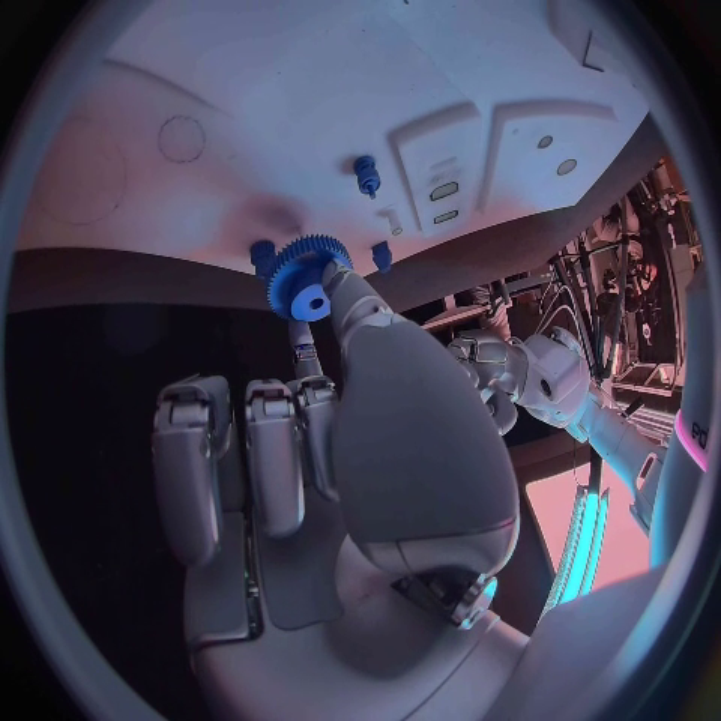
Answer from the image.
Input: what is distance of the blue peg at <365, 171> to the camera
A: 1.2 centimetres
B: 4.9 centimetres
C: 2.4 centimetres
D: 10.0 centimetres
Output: D: 10.0 centimetres
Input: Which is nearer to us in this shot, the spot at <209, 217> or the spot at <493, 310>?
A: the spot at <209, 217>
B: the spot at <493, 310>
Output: A: the spot at <209, 217>
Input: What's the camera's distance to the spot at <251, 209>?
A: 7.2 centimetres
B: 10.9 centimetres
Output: B: 10.9 centimetres
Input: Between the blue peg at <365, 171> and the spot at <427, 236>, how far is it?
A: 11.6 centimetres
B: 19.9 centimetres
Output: A: 11.6 centimetres
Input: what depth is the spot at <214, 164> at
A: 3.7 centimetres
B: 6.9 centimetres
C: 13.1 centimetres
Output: B: 6.9 centimetres
